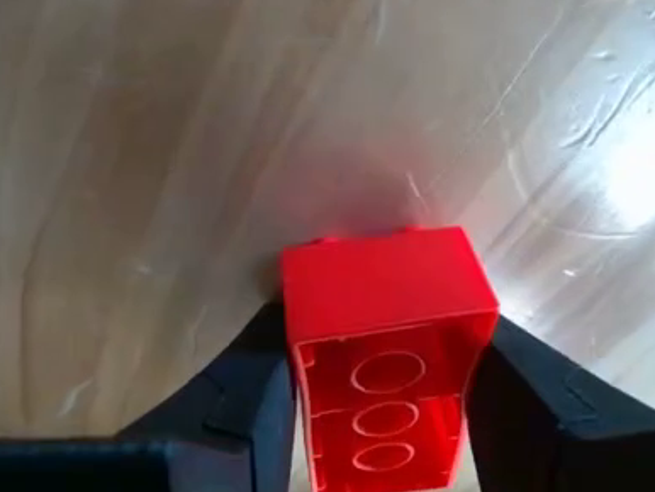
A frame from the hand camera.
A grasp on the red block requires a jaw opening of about 2.9 cm.
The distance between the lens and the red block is 8.3 cm.
